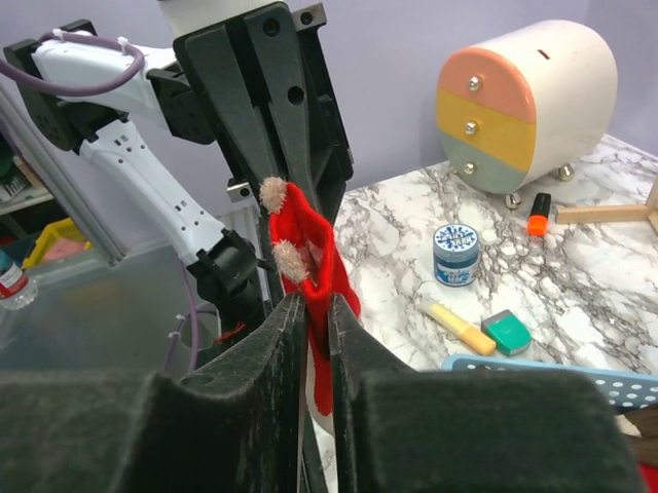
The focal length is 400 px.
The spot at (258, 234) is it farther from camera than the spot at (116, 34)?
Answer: yes
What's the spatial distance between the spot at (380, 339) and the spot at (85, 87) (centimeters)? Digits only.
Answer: 45.2
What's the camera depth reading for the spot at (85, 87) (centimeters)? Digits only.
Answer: 39.3
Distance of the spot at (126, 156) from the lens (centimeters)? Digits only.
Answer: 49.0
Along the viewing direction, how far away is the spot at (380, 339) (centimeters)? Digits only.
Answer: 55.8
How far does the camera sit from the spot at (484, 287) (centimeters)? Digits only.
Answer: 58.7
